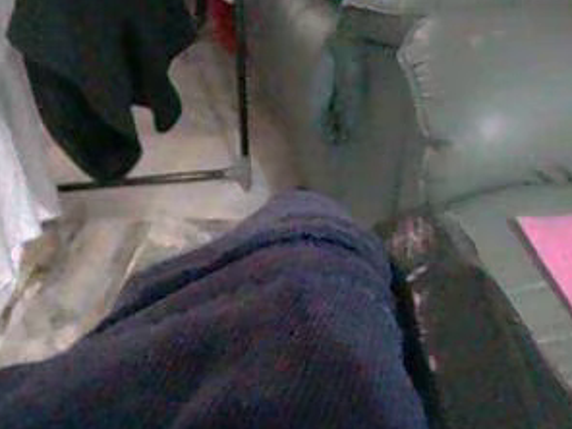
So how far away from us is the spot at pixel <534, 99> in this picture in feet? Return JSON.
Answer: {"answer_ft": 2.7}
So how far away from us is the spot at pixel <153, 244> in this picture in feet? Return JSON.
Answer: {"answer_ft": 4.5}
So how far away from us is the spot at pixel <238, 194> in this picture in feet? Return JSON.
Answer: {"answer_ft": 4.9}
So how far away from us is the spot at pixel <24, 292> in this picture in feet? Return JSON.
Answer: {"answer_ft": 4.2}
So how far away from us is the spot at pixel <236, 182> in this picture in feet? Return JSON.
Answer: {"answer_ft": 5.0}
So how far away from us is the spot at pixel <393, 43> in this picture in feet? Return JSON.
Answer: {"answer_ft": 3.2}
Find the distance between the spot at pixel <236, 182> and the spot at pixel <221, 381>. Report lengths in feet. Return JSON.
Answer: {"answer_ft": 4.8}
